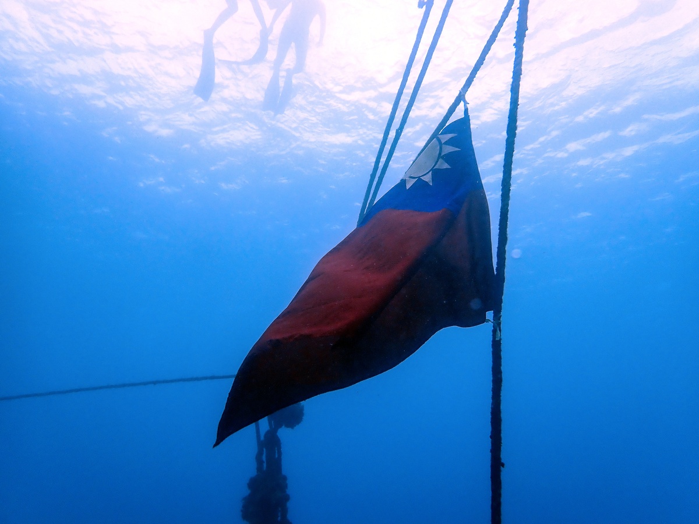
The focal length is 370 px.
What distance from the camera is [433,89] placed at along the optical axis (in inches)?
488

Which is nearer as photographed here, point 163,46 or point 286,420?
point 286,420

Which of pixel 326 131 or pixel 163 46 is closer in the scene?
pixel 163 46

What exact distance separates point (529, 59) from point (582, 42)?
147cm

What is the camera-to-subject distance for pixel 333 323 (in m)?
2.14

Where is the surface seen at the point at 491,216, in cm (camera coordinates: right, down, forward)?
(879, -279, 2270)

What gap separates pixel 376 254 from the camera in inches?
109

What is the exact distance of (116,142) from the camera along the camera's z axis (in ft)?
52.5

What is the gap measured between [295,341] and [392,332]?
0.59 m

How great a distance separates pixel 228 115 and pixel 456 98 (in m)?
13.8

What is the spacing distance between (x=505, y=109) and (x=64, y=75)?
1563 centimetres

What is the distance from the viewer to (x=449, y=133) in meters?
3.12

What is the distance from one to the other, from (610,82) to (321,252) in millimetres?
16864

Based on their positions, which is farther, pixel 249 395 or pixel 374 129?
pixel 374 129

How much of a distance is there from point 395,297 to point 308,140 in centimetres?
1485

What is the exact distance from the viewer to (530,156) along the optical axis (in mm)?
15547

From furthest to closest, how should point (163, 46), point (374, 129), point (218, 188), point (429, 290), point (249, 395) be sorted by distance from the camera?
1. point (218, 188)
2. point (374, 129)
3. point (163, 46)
4. point (429, 290)
5. point (249, 395)

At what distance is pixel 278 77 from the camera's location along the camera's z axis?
43.3 feet

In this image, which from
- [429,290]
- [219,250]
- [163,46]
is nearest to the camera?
[429,290]

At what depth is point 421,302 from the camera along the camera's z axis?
2367 millimetres

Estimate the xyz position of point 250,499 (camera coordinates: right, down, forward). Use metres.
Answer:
(-2.01, 4.83, 7.47)

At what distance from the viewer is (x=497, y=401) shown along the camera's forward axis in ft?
6.73

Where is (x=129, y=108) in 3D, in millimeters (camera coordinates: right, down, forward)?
(-8618, -6000, 14375)
